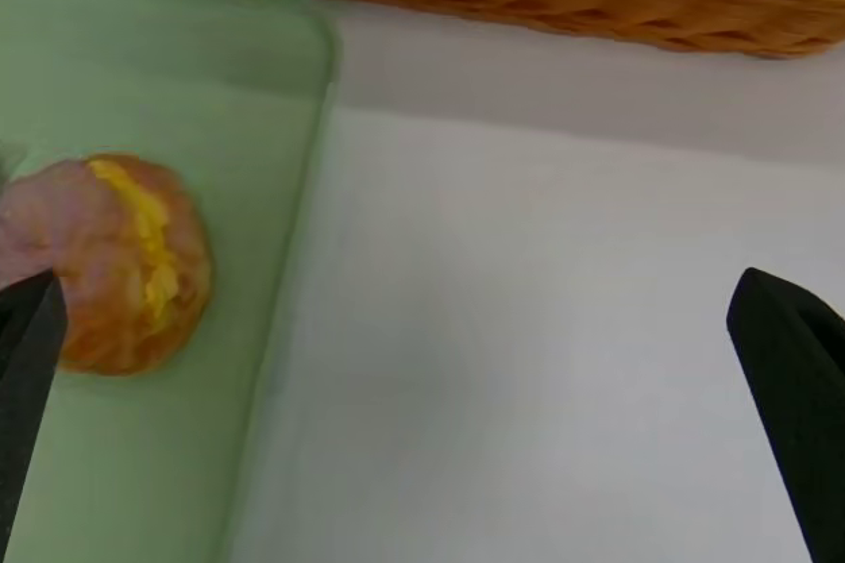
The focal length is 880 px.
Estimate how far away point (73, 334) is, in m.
0.276
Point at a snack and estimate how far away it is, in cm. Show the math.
Pixel: (92, 220)
Edge pixels: (94, 155), (94, 371)
Span in the image = 371 - 155 = 216 px
Physical span ≈ 7.2 cm
Distance = focal length · physical span / span in the image = 880 · 7.2 / 216 = 29.3 cm
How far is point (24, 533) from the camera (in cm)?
30.7
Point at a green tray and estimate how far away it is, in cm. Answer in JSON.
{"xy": [74, 58], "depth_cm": 35.5}
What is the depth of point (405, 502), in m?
0.296
